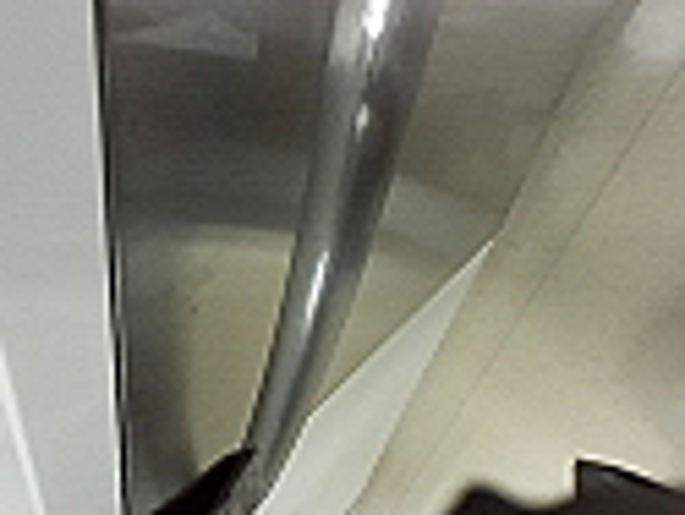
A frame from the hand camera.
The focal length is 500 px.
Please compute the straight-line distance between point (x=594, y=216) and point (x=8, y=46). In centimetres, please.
88.8 centimetres
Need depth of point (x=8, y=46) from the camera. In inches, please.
4.2 inches
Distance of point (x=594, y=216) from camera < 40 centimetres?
no
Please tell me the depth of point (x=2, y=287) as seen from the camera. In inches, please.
5.3 inches
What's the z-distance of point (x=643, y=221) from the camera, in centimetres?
80.2 centimetres
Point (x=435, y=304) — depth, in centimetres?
80.9 centimetres
